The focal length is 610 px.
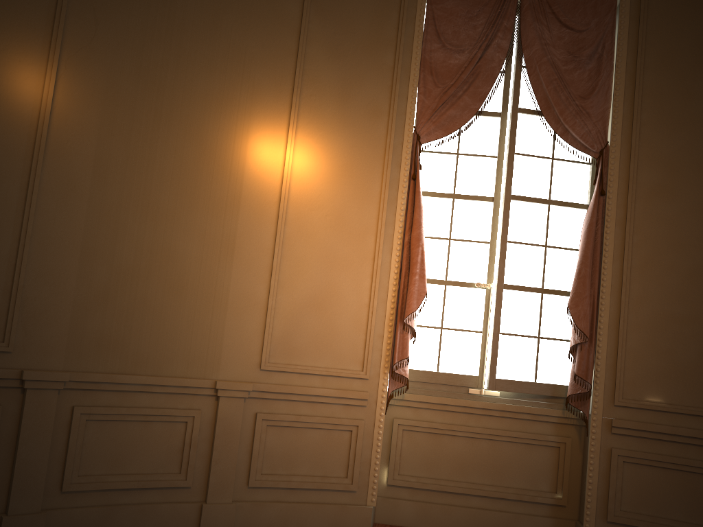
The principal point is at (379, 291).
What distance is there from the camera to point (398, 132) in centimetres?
411

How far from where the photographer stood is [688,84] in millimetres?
3909

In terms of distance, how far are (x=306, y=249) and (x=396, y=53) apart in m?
1.48

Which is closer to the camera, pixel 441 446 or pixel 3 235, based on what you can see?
pixel 3 235

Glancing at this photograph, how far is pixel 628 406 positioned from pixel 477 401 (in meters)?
0.95

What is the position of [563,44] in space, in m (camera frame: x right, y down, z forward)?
(1.26, -1.69, 4.17)

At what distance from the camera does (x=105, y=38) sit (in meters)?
3.35

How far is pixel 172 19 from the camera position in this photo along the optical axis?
3586 mm

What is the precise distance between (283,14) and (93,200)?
171 centimetres

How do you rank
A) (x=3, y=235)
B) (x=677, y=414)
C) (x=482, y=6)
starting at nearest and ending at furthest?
(x=3, y=235), (x=677, y=414), (x=482, y=6)

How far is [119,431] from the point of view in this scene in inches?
133

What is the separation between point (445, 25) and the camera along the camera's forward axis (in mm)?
4193

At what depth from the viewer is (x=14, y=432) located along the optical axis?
3.07 m

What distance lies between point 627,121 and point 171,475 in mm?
3604

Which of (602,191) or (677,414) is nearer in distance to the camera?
(677,414)

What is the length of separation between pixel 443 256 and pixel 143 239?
6.50 ft

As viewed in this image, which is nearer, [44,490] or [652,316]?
[44,490]

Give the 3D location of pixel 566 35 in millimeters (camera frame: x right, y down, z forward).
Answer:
(1283, -1758, 4174)

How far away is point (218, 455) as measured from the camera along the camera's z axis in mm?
3599

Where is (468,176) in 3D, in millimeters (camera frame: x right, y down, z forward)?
(633, -819, 4335)

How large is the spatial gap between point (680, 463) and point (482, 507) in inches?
50.1

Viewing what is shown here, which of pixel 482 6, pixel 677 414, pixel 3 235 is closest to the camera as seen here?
pixel 3 235

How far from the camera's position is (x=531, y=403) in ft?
13.5
